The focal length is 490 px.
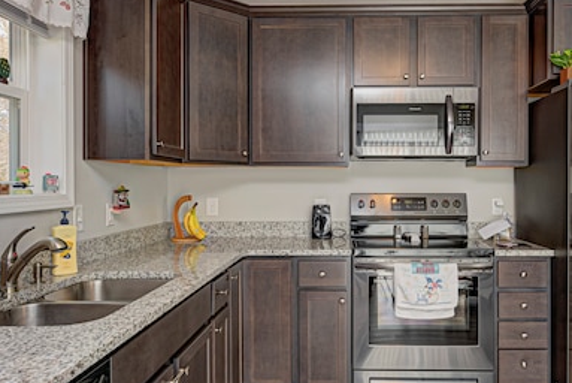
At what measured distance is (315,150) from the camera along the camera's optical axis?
311cm

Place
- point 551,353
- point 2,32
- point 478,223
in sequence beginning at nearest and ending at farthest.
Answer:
point 2,32
point 551,353
point 478,223

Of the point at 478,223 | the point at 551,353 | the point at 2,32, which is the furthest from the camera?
the point at 478,223

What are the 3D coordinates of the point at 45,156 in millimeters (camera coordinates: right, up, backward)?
(-1036, 153, -2251)

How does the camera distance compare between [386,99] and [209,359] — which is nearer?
[209,359]

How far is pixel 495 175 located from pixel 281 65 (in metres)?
1.62

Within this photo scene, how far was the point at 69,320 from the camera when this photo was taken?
176 centimetres

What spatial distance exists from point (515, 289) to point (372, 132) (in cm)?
125

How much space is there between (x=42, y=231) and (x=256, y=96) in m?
1.50

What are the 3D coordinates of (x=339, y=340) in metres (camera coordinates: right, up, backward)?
(0.31, -0.85, -2.80)

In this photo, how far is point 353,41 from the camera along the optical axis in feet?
10.1

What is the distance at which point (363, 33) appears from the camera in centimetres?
306

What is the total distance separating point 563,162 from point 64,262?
2415mm

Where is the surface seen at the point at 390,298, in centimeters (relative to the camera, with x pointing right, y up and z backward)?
(60, -61, -274)

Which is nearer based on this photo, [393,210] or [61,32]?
[61,32]

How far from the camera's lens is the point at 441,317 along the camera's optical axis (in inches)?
105

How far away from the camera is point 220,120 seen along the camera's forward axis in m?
3.00

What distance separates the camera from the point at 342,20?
10.1ft

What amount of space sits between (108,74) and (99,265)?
2.92 ft

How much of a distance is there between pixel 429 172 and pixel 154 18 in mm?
1961

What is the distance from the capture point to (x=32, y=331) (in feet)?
4.42

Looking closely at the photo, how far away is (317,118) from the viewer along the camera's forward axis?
3107mm

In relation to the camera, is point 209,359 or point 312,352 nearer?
point 209,359
